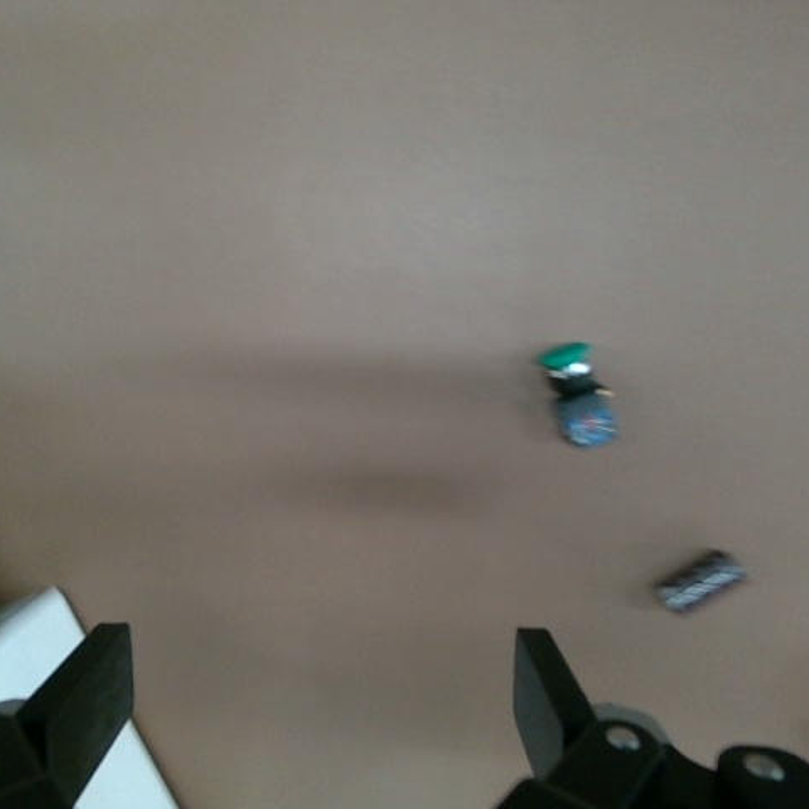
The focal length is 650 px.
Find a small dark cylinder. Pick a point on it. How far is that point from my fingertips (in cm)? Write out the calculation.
Where the fingertips would meet: at (330, 644), depth: about 16.4 cm
Small dark cylinder: at (698, 578), depth: about 52.6 cm
Ahead = object depth - fingertip depth = 52.6 - 16.4 = 36.2 cm
Right of the fingertips: about 27.5 cm
Down from the fingertips: about 8.0 cm
Total distance = sqrt(ahead^2 + right^2 + down^2) = sqrt(36.2^2 + 27.5^2 + 8.0^2) = 46.2 cm
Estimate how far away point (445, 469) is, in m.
0.547
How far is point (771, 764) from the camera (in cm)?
9.5
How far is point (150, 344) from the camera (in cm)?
54.6
